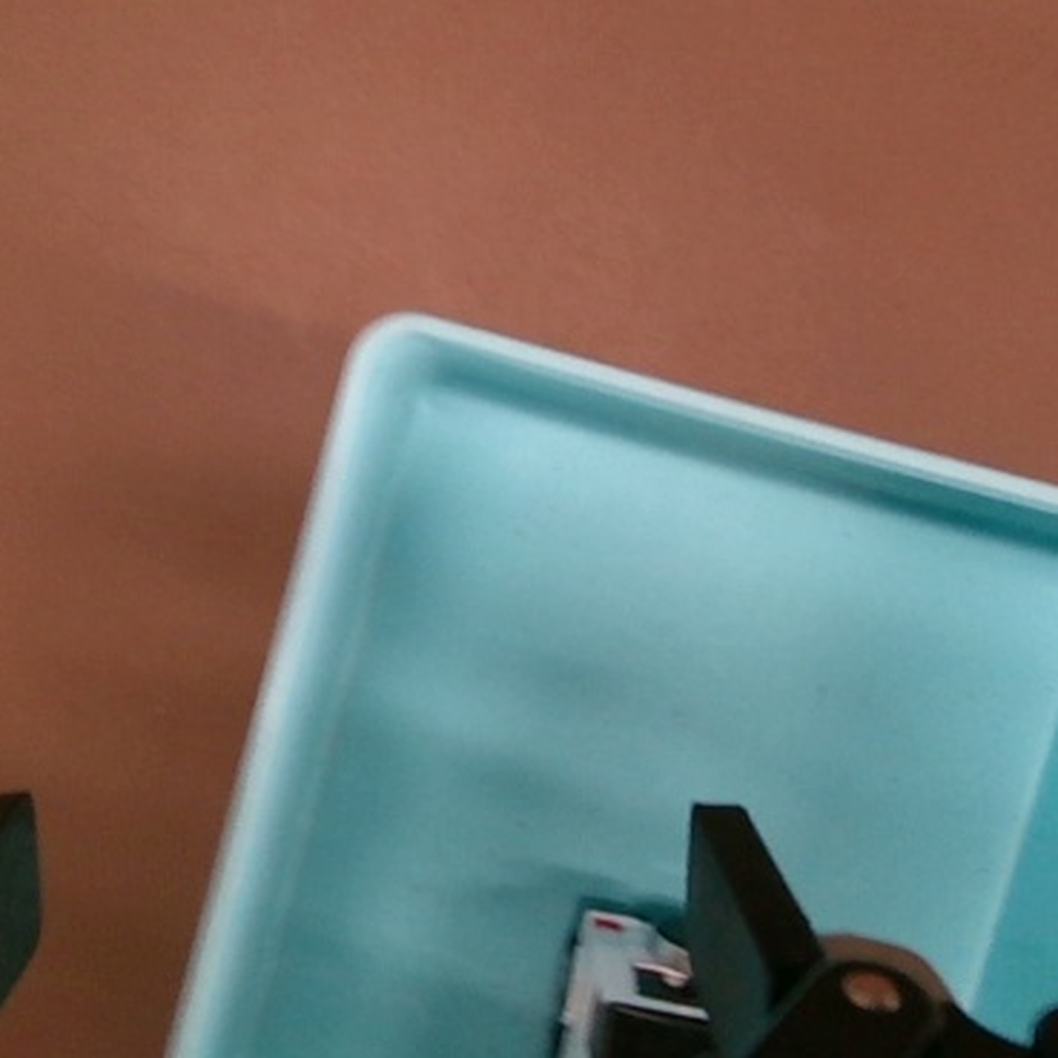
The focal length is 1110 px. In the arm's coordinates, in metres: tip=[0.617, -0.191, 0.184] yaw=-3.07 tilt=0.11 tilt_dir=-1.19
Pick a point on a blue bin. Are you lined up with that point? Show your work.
Blue bin: pixel (382, 680)
Spot straight below the gripper: (426, 605)
Error right in the image ≈ -0.014 m
Error up in the image ≈ -0.024 m
Image right, in the arm's axes = (cos(yaw), sin(yaw)) = (cos(-3.07), sin(-3.07)) = (-0.997, -0.072)
Image up, in the arm's axes = (-sin(yaw), cos(yaw)) = (0.072, -0.997)
Move = error right × image right + error up × image up = -0.014 × (-0.997, -0.072) + (-0.024) × (0.072, -0.997) = (0.012, 0.025) m
Target = tip + move = (0.617, -0.191) + (0.012, 0.025) = (0.629, -0.166) m
Length of the move = √(0.012² + 0.025²) = 0.028 m
Lined up (within 0.02 m)? 0.028 ≥ 0.02, so no
